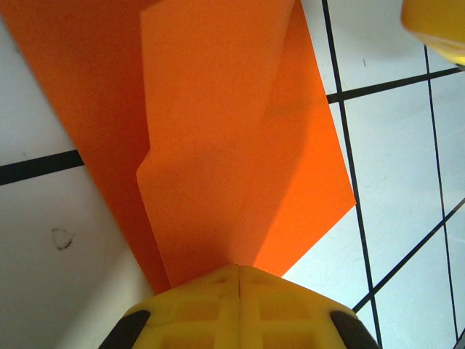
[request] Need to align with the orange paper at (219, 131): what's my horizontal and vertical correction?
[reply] 0.2 inches left, 1.8 inches up
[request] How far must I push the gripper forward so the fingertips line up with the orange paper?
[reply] about 0.6 inches
